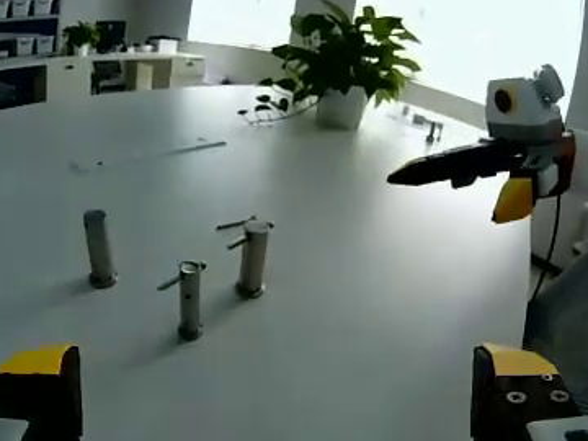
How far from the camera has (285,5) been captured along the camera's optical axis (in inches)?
111.71

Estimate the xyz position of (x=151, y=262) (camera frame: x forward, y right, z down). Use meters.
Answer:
(0.303, -0.133, 0.040)

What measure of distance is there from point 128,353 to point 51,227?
19.6 cm

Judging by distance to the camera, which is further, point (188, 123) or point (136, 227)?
point (188, 123)

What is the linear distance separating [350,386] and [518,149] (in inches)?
10.45

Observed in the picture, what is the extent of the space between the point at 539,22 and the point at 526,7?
5.33 inches

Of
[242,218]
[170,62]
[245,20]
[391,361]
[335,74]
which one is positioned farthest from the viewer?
[245,20]

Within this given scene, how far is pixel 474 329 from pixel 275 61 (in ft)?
10.522

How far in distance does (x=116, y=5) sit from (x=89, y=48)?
233.9 cm

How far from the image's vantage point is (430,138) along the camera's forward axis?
104.1cm

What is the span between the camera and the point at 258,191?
479 mm

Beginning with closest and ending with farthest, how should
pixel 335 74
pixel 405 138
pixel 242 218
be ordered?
1. pixel 242 218
2. pixel 335 74
3. pixel 405 138

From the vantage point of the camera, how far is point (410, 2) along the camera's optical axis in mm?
2129

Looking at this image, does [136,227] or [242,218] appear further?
[242,218]

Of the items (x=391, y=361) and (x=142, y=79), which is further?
(x=142, y=79)

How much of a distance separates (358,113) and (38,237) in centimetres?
83.8

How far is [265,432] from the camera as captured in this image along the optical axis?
0.601 feet

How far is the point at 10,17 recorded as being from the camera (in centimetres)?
284.2

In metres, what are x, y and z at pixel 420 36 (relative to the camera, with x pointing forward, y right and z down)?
(2.187, 0.967, -1.347)

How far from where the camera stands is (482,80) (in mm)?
2025

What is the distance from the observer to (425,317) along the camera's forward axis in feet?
0.991

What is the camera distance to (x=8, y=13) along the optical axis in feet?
9.232

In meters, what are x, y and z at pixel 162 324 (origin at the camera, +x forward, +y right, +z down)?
(0.243, -0.099, 0.081)
